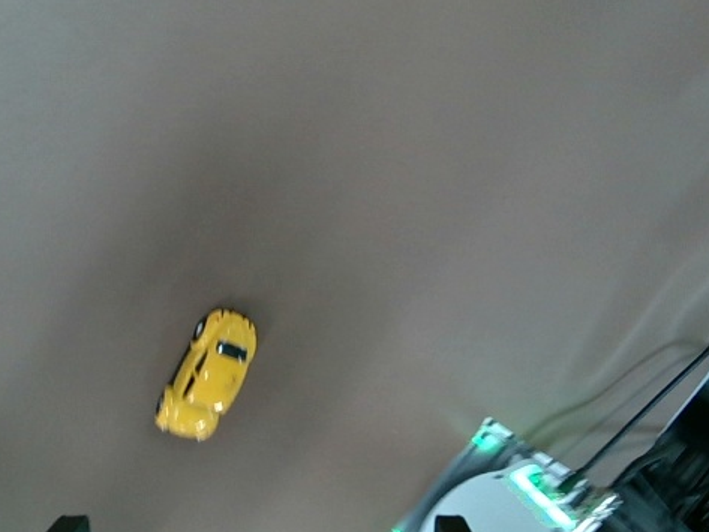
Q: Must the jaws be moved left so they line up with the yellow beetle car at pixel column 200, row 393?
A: yes
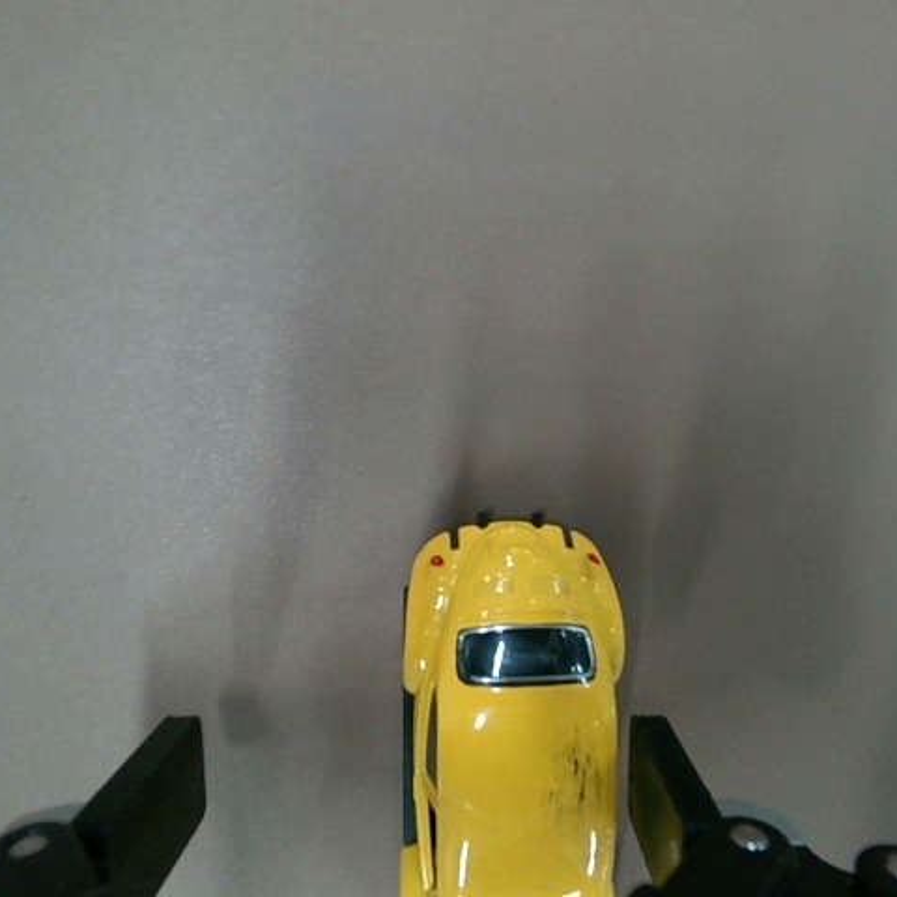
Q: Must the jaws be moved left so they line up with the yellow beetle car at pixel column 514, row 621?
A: no
